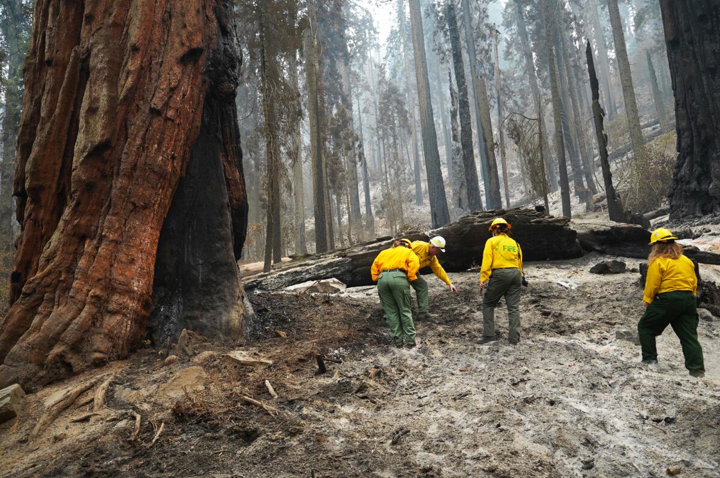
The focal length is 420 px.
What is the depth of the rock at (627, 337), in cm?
517.2
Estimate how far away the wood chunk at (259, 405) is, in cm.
368.4
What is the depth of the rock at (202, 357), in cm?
466.8
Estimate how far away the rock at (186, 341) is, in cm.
486.3
